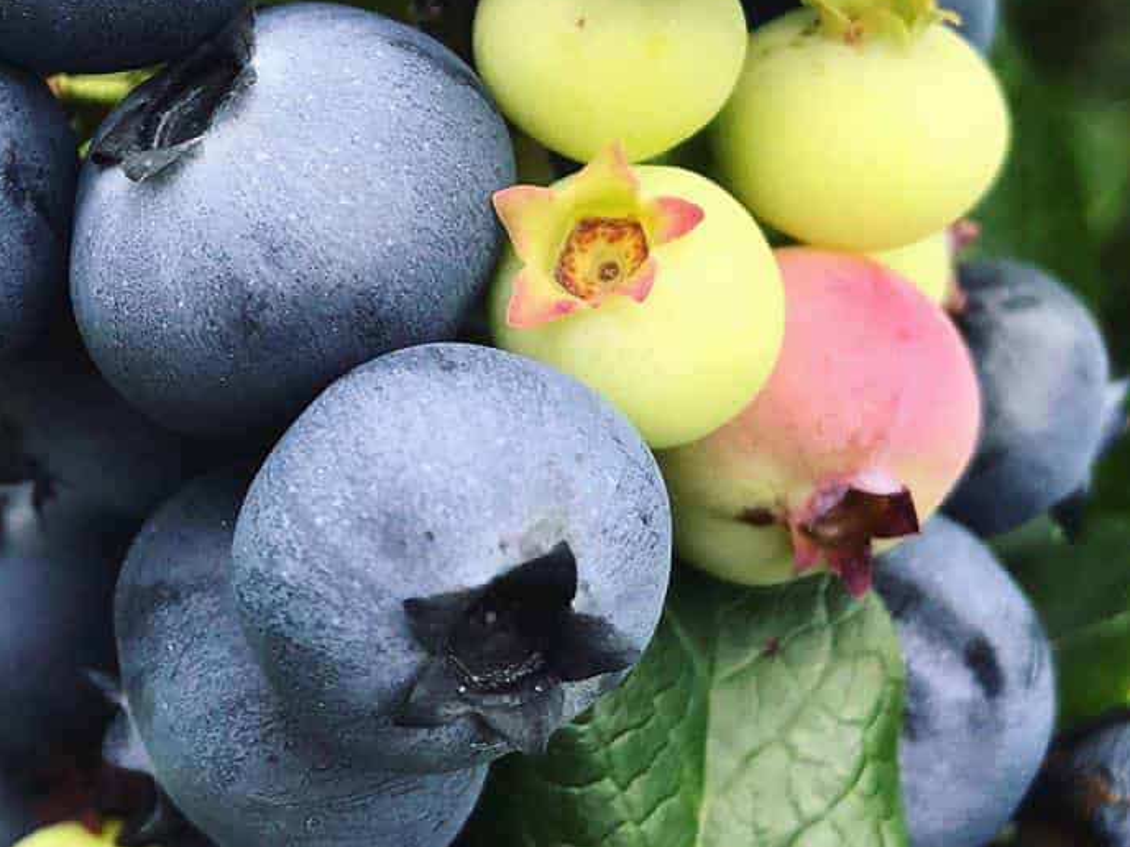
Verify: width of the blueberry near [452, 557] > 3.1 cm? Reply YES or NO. NO
